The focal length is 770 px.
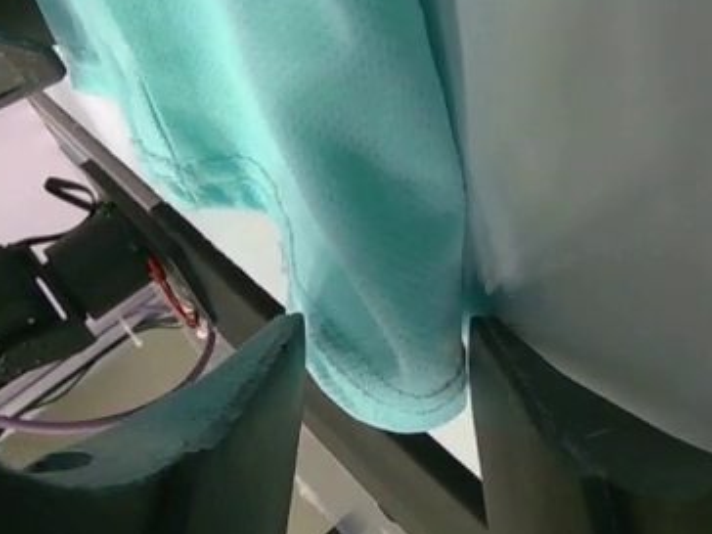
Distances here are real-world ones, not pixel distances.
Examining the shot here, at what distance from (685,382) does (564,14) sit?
0.07 meters

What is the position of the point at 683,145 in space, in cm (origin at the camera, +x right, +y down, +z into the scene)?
(4.3, -1.6, 9.7)

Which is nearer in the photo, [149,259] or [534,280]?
[534,280]

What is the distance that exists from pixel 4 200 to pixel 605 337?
80.7cm

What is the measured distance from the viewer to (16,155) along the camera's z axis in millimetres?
805

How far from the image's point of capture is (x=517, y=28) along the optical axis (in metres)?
0.11

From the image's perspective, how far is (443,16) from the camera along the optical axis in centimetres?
11.3

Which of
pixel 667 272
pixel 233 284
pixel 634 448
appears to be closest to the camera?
pixel 634 448

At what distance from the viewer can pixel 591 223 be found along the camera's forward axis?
123mm

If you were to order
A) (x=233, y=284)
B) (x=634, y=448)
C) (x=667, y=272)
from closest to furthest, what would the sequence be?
1. (x=634, y=448)
2. (x=667, y=272)
3. (x=233, y=284)

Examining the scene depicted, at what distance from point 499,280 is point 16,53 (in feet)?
0.61

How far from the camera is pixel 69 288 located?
514mm

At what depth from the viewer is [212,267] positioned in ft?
1.42

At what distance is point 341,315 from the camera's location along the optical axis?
158 mm

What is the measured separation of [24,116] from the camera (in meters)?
0.79

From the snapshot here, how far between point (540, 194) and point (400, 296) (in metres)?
0.03

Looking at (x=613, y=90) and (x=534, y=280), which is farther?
(x=534, y=280)

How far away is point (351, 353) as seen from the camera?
0.16 meters

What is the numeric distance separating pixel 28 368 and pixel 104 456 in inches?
18.46

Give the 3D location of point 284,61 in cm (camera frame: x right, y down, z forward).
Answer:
(-1.2, -3.3, 12.0)

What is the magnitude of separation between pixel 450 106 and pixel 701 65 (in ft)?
0.17

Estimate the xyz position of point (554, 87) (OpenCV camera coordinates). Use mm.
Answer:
(29, -27, 110)
